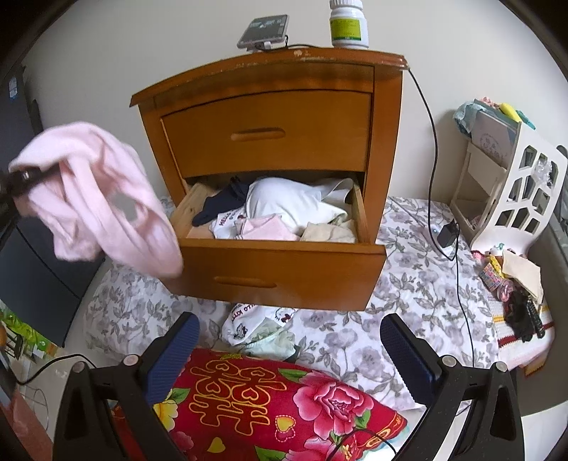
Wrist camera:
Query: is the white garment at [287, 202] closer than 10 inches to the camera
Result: no
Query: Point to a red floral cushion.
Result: [284, 401]
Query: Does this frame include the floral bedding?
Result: yes
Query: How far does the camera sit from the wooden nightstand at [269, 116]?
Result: around 12.2 inches
